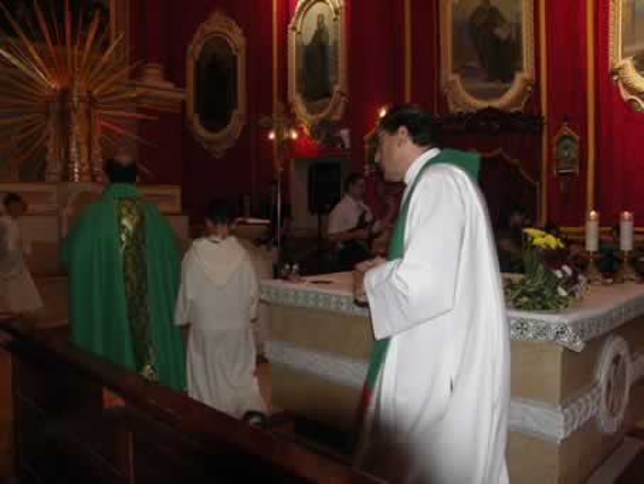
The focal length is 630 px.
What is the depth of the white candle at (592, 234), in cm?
381.8
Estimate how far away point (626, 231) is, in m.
3.82
